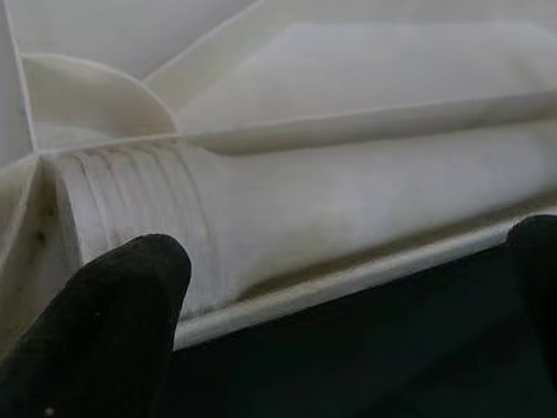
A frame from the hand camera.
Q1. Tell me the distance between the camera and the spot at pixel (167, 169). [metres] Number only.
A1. 0.136

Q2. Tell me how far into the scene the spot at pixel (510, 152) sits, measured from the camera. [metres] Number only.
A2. 0.202

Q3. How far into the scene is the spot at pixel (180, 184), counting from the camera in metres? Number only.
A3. 0.134

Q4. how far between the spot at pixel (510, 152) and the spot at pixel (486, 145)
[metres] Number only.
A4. 0.012

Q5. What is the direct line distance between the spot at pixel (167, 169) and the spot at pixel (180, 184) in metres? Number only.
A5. 0.006

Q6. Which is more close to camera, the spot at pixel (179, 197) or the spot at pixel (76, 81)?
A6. spot at pixel (179, 197)

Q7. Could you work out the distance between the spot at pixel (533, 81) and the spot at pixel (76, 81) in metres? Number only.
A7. 0.240

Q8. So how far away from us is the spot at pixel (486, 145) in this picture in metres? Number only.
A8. 0.199

